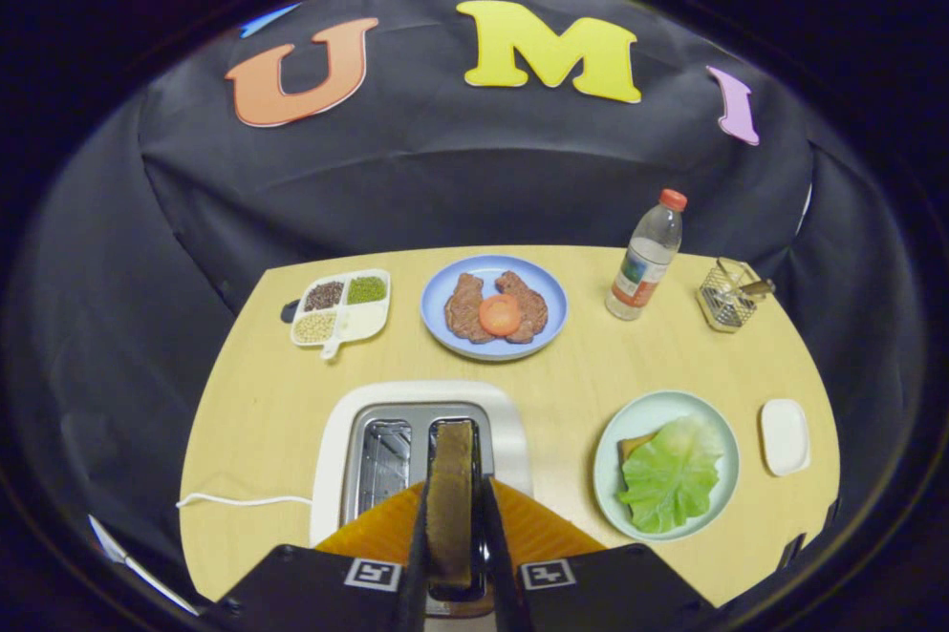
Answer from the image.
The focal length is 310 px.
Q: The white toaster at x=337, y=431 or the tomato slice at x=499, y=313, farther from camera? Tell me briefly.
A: That's the tomato slice.
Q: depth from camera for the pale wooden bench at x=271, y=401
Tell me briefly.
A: I'd estimate 37.1 cm.
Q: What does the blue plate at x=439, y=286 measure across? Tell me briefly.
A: The blue plate at x=439, y=286: about 21.1 cm.
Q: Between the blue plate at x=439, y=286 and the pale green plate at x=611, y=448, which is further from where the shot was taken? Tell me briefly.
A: The blue plate, by depth.
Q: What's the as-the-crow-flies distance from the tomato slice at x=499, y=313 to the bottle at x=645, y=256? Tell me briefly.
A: I get 21.7 cm.
